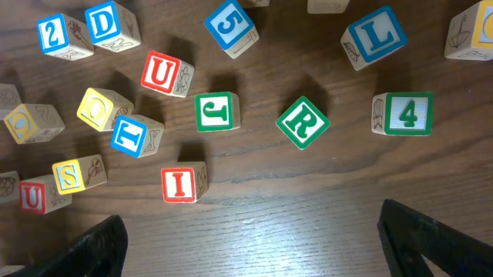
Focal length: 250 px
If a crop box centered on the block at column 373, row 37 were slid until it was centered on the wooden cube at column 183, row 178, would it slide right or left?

Left.

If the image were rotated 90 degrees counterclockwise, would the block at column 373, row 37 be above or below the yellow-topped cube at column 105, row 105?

Above.

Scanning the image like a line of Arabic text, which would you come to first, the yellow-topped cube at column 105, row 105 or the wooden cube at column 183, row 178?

The wooden cube.

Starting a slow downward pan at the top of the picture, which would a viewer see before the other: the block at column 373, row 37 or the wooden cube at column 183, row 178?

The block.

